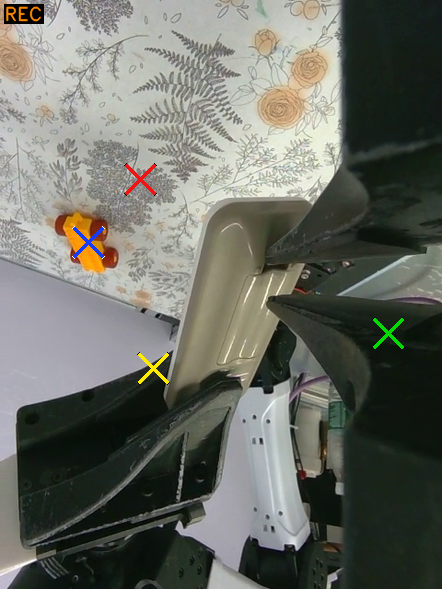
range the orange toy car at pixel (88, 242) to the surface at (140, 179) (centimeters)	12.6
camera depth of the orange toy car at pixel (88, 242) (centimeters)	51.2
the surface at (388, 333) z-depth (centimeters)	6.6
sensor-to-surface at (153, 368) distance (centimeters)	21.7
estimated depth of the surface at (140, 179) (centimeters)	43.7
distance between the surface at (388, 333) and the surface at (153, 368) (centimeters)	16.7
